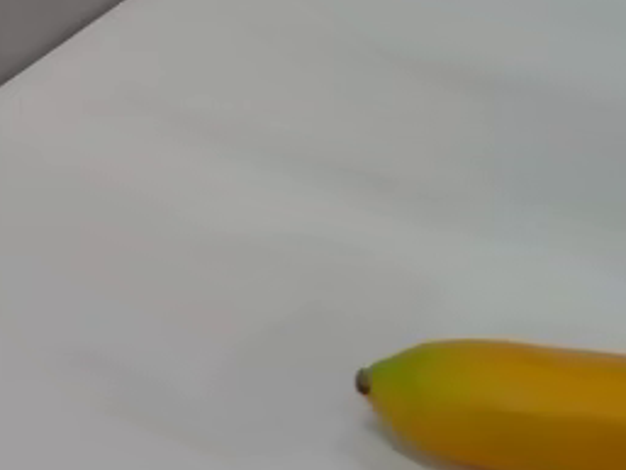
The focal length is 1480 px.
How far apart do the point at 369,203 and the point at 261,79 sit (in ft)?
0.330

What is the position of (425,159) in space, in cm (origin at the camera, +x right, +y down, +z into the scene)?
(4.2, -2.8, 55.9)

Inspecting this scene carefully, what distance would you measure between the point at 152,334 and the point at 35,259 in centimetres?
6.7

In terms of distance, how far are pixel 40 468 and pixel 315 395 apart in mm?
89

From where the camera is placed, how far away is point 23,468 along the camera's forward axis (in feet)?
1.511

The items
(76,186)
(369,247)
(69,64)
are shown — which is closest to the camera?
(369,247)

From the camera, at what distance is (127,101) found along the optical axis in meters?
0.616

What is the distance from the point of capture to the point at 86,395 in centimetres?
48.2

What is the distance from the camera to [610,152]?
548 mm

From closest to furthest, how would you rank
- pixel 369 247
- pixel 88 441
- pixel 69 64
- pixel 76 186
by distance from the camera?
pixel 88 441
pixel 369 247
pixel 76 186
pixel 69 64

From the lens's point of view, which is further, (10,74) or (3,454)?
(10,74)

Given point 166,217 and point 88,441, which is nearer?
point 88,441

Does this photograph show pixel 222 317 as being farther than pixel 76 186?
No

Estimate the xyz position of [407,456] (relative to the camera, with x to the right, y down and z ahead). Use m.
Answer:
(0.028, 0.066, 0.444)

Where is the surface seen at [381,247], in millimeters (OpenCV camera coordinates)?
(24, 4, 522)

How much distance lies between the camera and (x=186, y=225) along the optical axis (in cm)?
54.7

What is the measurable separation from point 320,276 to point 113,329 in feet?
0.242

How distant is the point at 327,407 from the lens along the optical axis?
0.465 meters

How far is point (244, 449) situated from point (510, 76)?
21.4 cm

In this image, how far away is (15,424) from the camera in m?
0.476

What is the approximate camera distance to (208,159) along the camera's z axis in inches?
22.71

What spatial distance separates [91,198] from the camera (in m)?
0.566

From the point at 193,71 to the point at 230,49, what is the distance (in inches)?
0.83
